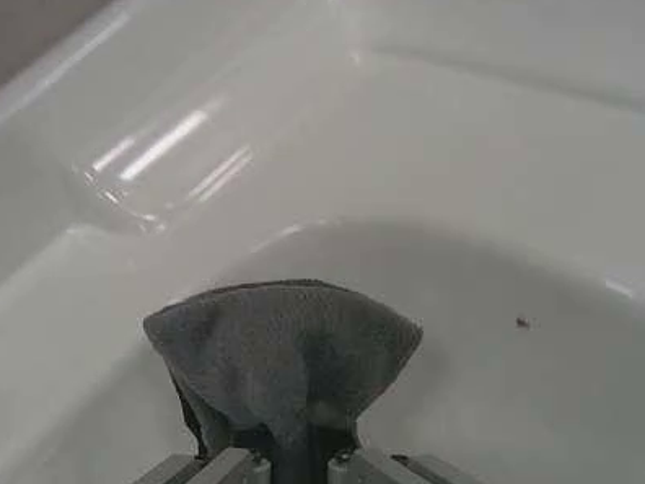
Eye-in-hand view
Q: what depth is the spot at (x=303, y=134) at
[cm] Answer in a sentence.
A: The spot at (x=303, y=134) sits 33.3 cm from the camera.
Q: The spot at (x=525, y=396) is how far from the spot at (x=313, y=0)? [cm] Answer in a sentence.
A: In the real scene, the spot at (x=313, y=0) and the spot at (x=525, y=396) are separated by 24.2 cm, point to point.
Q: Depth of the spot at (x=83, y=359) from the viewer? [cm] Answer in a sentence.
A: The spot at (x=83, y=359) is at a depth of 27.6 cm.
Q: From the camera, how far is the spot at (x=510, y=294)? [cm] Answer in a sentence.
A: The depth of the spot at (x=510, y=294) is 25.0 cm.
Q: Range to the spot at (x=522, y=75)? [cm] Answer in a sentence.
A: The distance between the lens and the spot at (x=522, y=75) is 30.9 cm.
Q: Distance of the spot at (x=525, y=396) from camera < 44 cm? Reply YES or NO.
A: YES
